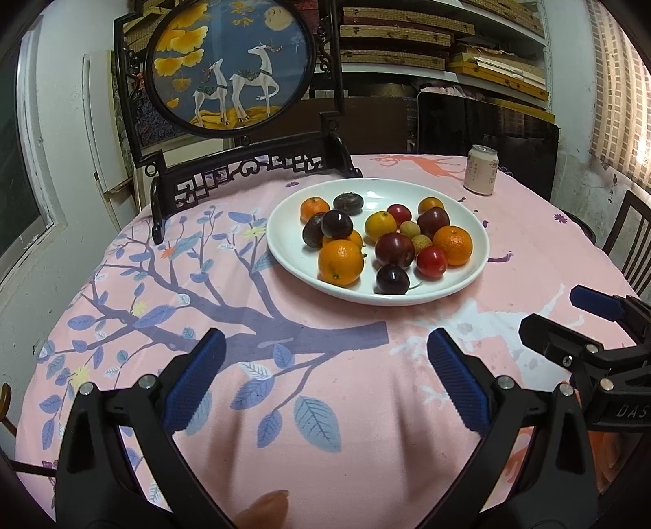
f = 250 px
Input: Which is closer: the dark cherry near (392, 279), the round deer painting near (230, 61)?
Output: The dark cherry
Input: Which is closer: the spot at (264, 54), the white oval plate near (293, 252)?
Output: The white oval plate near (293, 252)
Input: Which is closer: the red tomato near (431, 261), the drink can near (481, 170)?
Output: The red tomato
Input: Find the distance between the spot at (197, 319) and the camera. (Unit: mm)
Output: 214 mm
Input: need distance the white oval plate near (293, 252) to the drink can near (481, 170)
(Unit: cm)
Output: 38.3 cm
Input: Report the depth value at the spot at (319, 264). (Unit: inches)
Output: 8.6 in
